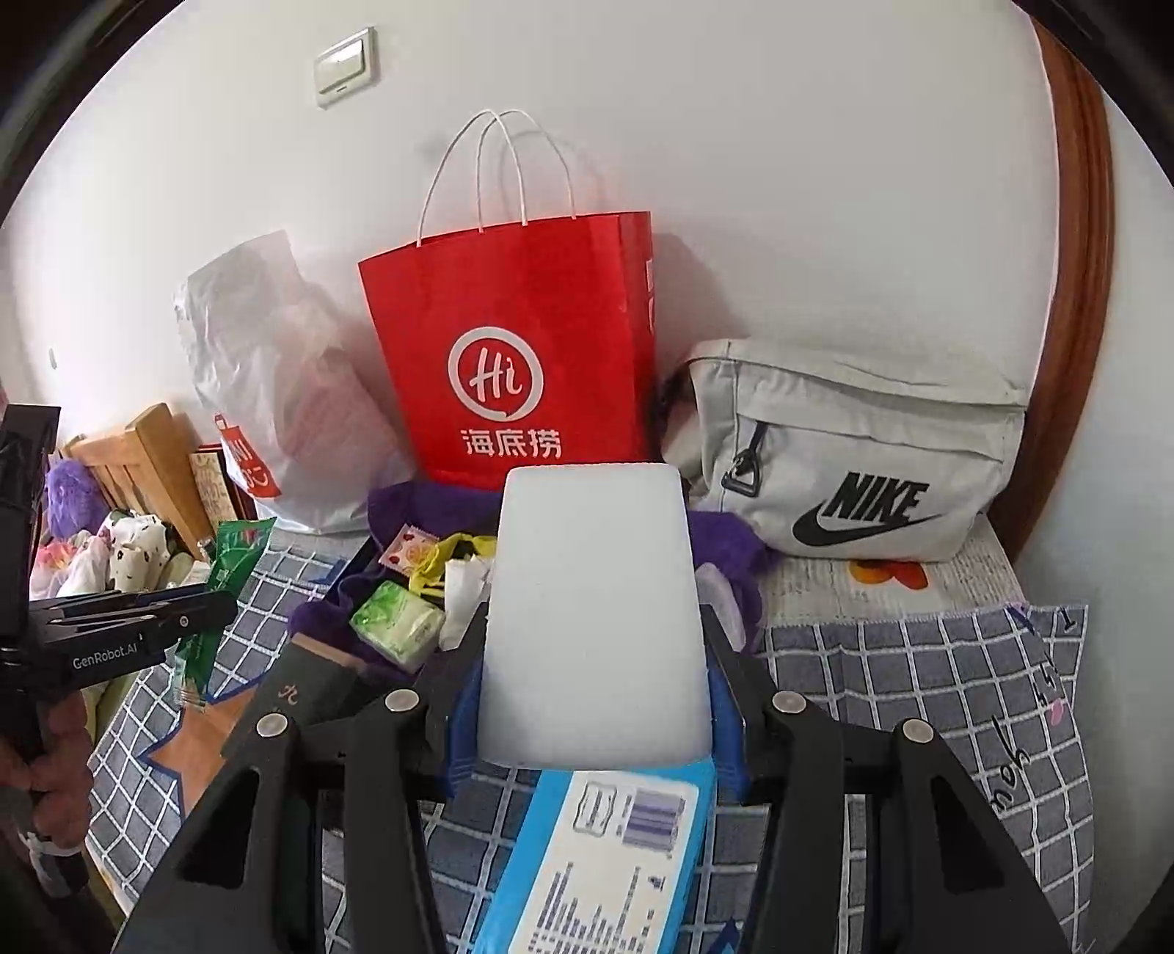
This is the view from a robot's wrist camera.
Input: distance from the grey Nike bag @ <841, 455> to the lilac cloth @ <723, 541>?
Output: Around 11.9cm.
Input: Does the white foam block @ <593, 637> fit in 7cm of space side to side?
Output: Yes.
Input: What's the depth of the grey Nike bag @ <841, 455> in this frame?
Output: Around 31.4cm.
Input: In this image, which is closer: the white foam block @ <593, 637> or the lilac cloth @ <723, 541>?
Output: The white foam block.
